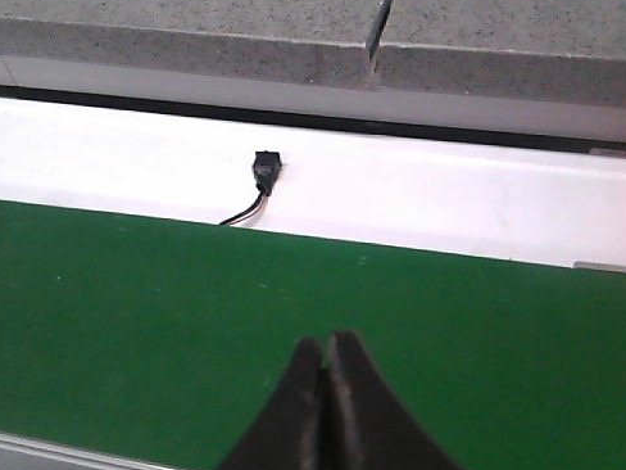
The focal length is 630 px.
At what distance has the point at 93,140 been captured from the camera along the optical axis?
1.877 ft

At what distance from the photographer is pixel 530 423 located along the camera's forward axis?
30.0 centimetres

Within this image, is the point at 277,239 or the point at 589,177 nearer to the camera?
the point at 277,239

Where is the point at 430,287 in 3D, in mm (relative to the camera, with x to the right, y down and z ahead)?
(65, 29, 351)

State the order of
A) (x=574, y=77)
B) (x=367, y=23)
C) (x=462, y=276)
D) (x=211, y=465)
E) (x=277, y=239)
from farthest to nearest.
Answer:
(x=367, y=23), (x=574, y=77), (x=277, y=239), (x=462, y=276), (x=211, y=465)

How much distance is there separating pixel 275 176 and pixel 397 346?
221mm

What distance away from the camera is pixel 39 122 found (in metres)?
0.60

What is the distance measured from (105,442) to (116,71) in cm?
36.6

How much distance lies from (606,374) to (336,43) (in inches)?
11.53

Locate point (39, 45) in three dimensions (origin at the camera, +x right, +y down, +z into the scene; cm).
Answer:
(-24.1, -16.6, 55.7)

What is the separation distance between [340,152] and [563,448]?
0.31 metres

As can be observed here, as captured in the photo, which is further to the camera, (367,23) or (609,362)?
(367,23)

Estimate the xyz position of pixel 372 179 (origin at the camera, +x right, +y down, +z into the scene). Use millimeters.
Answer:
(48, -45, 506)

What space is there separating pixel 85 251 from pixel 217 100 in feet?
0.74

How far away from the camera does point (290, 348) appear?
33.6cm

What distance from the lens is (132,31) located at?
0.51 metres

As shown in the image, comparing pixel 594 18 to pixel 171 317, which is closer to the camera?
pixel 171 317

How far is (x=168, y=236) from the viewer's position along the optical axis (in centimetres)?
39.3

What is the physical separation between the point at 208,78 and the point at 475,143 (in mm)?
235

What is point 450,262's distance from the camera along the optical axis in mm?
360

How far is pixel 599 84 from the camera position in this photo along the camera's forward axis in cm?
44.3

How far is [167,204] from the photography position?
511mm

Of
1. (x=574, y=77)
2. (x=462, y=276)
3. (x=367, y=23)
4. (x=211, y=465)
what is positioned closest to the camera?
(x=211, y=465)
